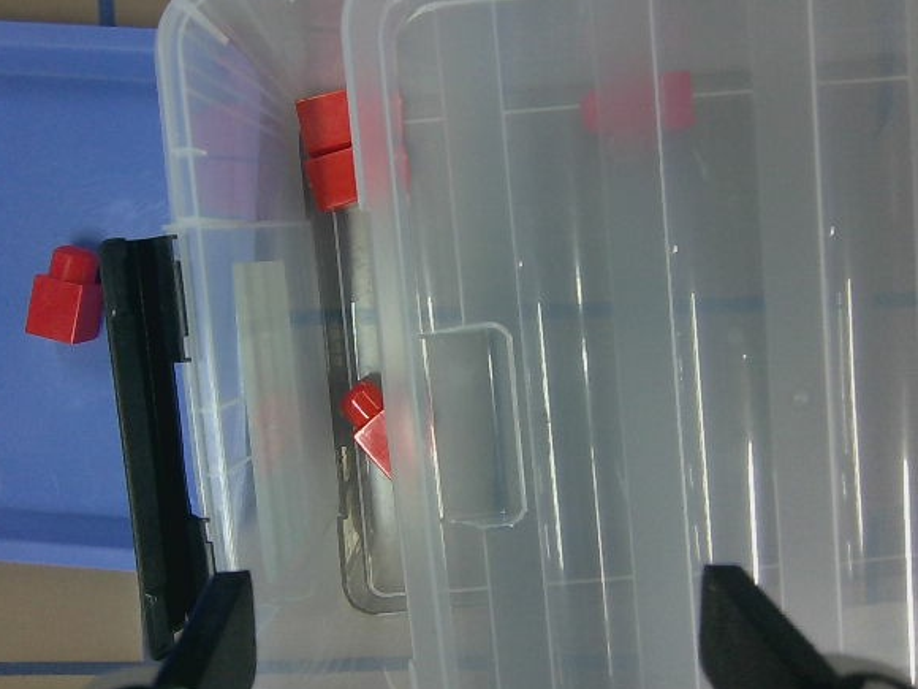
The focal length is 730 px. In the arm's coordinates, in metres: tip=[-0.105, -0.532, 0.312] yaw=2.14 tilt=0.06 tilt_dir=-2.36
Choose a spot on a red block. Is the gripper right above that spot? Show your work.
Red block: pixel (65, 309)
Where the gripper would land: (446, 383)
Gap right in the image ≈ -0.228 m
Gap up in the image ≈ 0.055 m
Image right, in the arm's axes = (cos(yaw), sin(yaw)) = (cos(2.14), sin(2.14)) = (-0.539, 0.842)
Image up, in the arm's axes = (-sin(yaw), cos(yaw)) = (-0.842, -0.539)
Move = gap right × image right + gap up × image up = -0.228 × (-0.539, 0.842) + 0.055 × (-0.842, -0.539) = (0.077, -0.222) m
Target = tip + move = (-0.105, -0.532) + (0.077, -0.222) = (-0.028, -0.754) m
Distance to move = √(0.077² + (-0.222)²) = 0.235 m
Lined up (within 0.02 m)? 0.235 ≥ 0.02, so no
